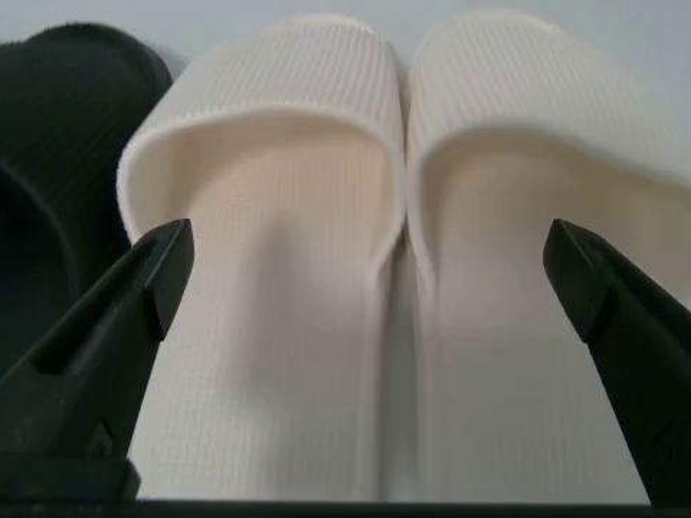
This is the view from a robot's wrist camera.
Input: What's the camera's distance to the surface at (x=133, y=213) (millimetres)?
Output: Around 147 millimetres.
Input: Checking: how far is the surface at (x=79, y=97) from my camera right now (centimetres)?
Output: I'd estimate 16.6 centimetres.
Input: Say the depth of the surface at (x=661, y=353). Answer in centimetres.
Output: About 8.1 centimetres from the camera.
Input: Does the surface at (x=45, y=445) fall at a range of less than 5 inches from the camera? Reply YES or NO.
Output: YES
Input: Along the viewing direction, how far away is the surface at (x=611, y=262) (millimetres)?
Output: The camera is 101 millimetres from the surface at (x=611, y=262).
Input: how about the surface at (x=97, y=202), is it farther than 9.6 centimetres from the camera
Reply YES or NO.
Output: YES
